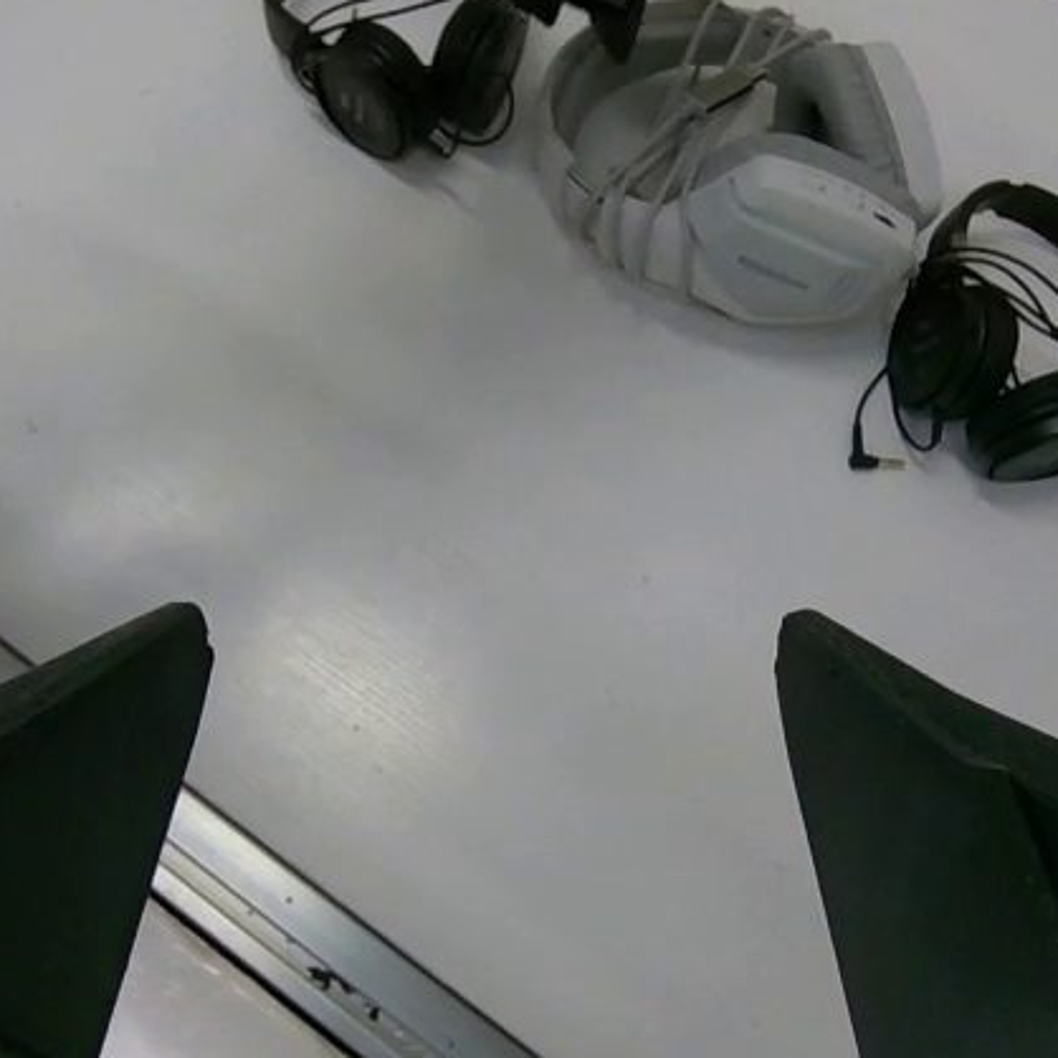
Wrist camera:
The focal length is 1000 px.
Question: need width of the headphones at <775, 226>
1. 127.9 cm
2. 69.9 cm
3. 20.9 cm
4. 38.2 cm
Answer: 3. 20.9 cm

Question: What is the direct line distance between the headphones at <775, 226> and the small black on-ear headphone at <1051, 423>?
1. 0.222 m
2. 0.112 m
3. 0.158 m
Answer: 3. 0.158 m

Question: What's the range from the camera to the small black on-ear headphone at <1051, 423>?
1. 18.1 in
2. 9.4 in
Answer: 1. 18.1 in

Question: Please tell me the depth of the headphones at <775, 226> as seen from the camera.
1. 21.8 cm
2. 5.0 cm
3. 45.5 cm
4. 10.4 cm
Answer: 3. 45.5 cm

